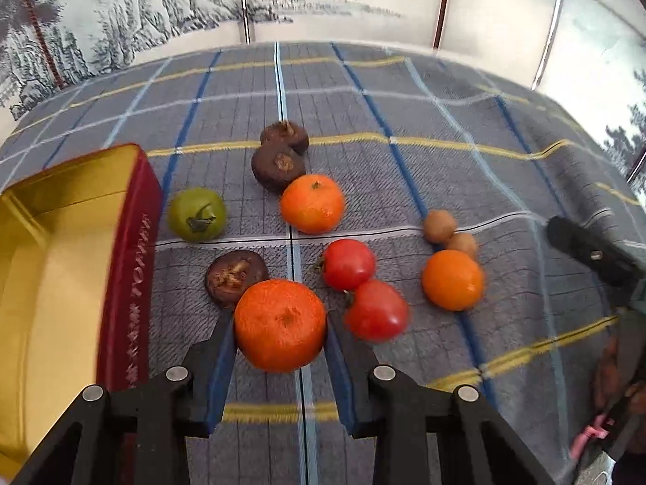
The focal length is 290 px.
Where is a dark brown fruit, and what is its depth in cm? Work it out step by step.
Position in the image: (235, 270)
Endpoints: (209, 295), (259, 255)
Span in pixels = √((259 − 209)² + (295 − 255)²) = 64 px
Real span ≈ 3.7 cm
Distance = focal length × real span ÷ span in pixels = 290 × 3.7 ÷ 64 = 16.8 cm
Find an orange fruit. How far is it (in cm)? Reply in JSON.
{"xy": [279, 316], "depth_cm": 10.2}
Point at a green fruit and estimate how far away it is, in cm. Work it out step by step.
Position in the image: (195, 211)
Endpoints: (196, 187), (196, 241)
Span in pixels = 241 − 187 = 54 px
Real span ≈ 3.6 cm
Distance = focal length × real span ÷ span in pixels = 290 × 3.6 ÷ 54 = 19.3 cm
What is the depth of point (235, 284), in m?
0.16
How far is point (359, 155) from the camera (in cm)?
24.6
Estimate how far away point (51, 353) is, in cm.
15.1
